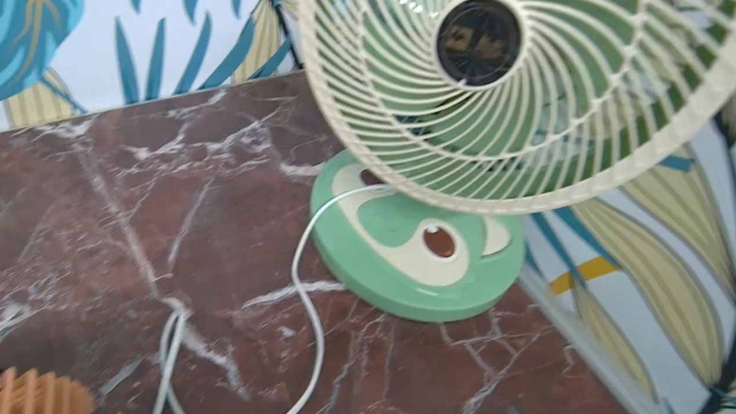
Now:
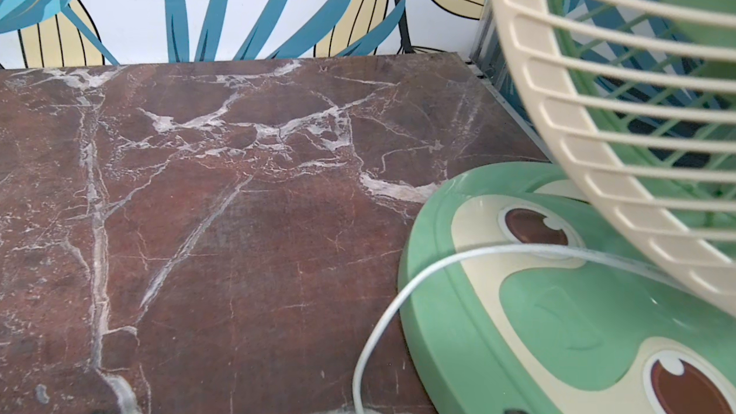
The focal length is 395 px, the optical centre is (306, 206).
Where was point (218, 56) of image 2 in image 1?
[161, 94]
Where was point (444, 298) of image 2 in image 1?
[331, 222]
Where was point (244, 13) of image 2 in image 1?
[177, 61]
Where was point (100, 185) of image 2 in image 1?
[116, 201]
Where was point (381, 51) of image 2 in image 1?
[280, 71]
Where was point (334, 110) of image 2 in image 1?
[255, 124]
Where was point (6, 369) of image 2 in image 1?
[106, 308]
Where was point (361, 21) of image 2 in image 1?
[262, 53]
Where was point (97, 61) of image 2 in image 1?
[68, 113]
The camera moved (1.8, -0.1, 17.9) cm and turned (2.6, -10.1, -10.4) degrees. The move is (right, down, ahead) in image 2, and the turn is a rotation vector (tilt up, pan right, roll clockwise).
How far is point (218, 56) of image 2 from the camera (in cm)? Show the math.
Match in image 1: (161, 94)
Lens distortion: small, but non-square pixels can throw off triangulation
Estimated depth ~ 42.9 cm
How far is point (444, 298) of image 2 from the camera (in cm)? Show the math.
Match in image 1: (331, 222)
Lens distortion: small
With the camera's turn undone = (331, 222) rotated by (-2.6, 10.1, 10.4) degrees = (397, 251)
Parallax in x = 397 - 444 = -47 px
Pixels from centre = 397 - 306 = 91 px
Depth = (focal length * move right - pixels from centre * move ahead) / parallax = (395 * 1.8 - 91 * 17.9) / (-47) = (711 - 1628.9) / (-47) = -917.9 / (-47) = 19.5 cm
